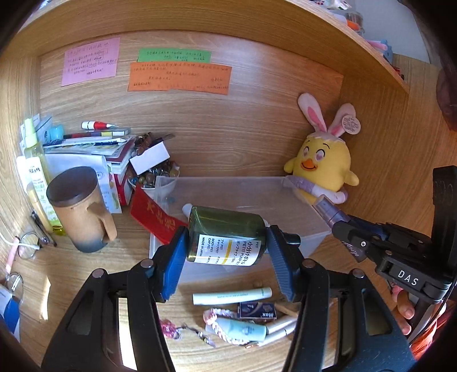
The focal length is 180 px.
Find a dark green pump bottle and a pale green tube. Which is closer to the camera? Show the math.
Dark green pump bottle: pixel (225, 236), depth: about 10.4 cm
Pale green tube: pixel (231, 295), depth: about 19.4 cm
Compare the depths: 10.4 < 19.4
Closer: dark green pump bottle
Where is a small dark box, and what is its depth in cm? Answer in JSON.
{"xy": [256, 310], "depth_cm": 18.0}
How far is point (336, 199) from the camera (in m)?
0.319
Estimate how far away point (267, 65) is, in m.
0.310
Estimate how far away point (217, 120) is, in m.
0.363
